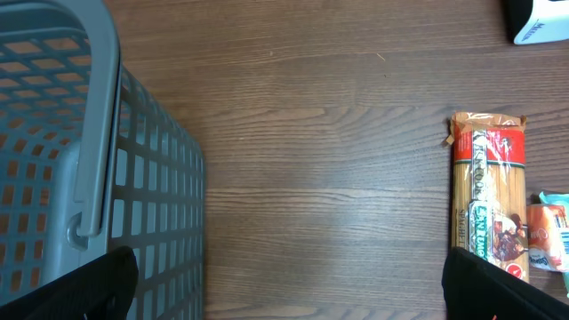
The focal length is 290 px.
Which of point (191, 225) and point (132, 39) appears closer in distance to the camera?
point (191, 225)

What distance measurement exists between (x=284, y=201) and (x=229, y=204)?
8.4 centimetres

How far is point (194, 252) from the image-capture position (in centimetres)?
37.1

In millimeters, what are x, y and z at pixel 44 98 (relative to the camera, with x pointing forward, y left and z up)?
(334, 283, 74)

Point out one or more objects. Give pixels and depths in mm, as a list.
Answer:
- grey plastic lattice basket [89, 133]: 161 mm

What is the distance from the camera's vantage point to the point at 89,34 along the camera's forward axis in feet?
0.583

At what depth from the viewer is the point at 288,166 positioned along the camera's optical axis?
0.435m

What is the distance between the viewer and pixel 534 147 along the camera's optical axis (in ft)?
1.304

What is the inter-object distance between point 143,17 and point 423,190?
0.554m

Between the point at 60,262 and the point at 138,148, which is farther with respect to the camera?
the point at 60,262

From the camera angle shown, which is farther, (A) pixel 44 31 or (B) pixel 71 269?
(B) pixel 71 269

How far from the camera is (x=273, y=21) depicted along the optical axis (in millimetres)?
483

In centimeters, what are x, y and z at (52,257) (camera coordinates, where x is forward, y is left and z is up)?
(40.4, 33.1, -13.6)

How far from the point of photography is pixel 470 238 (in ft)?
1.187

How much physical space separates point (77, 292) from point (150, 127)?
0.220 meters

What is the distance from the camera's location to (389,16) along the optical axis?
460 millimetres

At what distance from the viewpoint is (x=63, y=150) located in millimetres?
436

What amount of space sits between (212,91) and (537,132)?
0.484 meters
